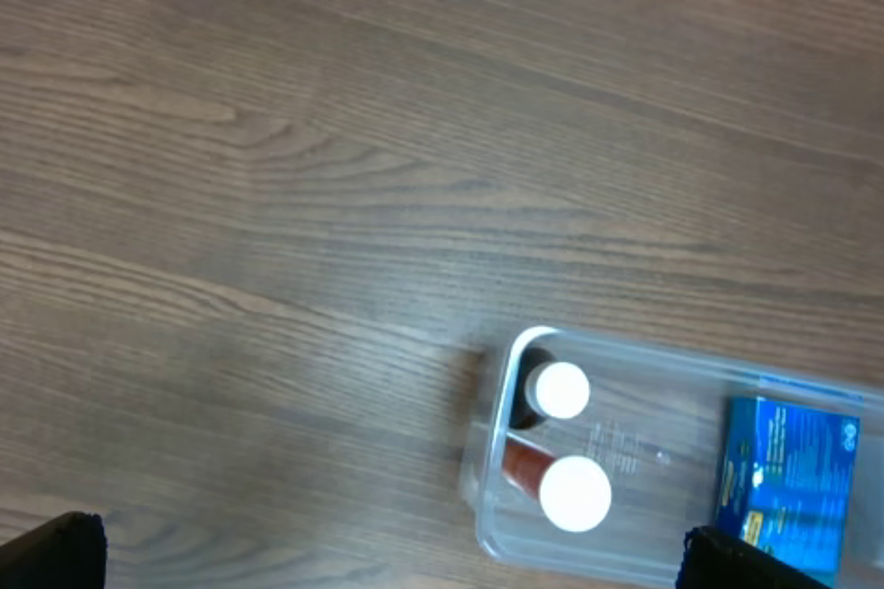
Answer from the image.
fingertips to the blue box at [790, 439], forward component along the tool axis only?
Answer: 269 millimeters
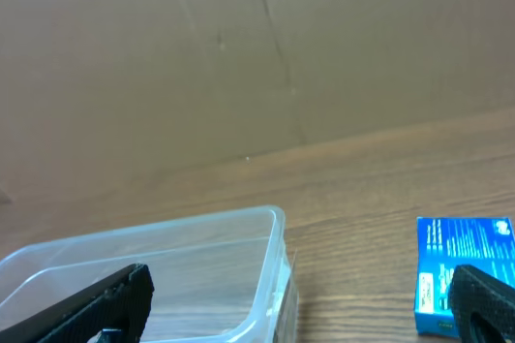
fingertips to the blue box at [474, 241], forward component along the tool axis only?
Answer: 153 millimeters
